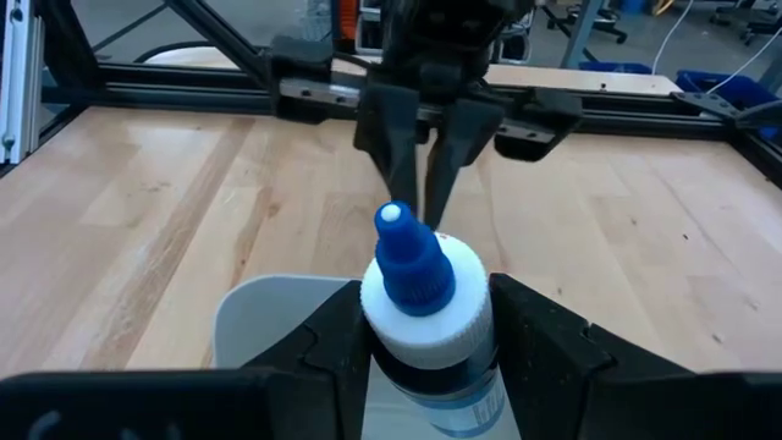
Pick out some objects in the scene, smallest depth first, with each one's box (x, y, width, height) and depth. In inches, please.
white plastic bin: [213, 275, 235, 165], 6.7 in
blue bin: [676, 70, 106, 71], 82.0 in

